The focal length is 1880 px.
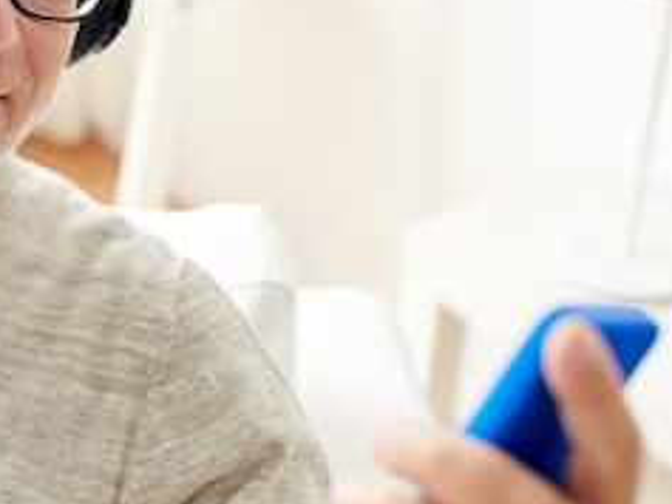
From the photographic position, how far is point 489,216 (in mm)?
2366

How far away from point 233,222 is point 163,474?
410mm

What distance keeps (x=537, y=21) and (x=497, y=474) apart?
72.7 inches

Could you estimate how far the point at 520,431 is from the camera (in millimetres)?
722

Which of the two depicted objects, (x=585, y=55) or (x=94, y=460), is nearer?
(x=94, y=460)

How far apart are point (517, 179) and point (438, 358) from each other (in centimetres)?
37

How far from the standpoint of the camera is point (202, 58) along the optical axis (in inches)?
124

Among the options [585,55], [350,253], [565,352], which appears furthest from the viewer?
[350,253]

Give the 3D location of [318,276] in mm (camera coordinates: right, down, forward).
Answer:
(-28, 39, 3078)

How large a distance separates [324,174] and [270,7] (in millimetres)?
277

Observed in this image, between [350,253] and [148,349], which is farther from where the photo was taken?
[350,253]

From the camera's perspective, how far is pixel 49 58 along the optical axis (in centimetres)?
136

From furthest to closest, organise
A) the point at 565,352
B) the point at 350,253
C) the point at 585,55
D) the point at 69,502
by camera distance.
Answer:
the point at 350,253 > the point at 585,55 > the point at 69,502 > the point at 565,352

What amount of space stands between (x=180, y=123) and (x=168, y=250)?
6.11ft

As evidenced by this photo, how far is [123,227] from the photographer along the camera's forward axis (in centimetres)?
142

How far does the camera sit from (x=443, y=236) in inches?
91.1

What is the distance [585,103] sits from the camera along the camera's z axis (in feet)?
8.05

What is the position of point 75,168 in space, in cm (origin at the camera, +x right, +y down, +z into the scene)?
(-47, -15, 339)

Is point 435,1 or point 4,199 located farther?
point 435,1

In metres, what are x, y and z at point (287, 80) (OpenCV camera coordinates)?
(-0.08, -0.27, 2.99)

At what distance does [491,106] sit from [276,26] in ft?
1.58

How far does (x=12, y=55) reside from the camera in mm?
1327

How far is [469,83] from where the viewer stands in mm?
2642
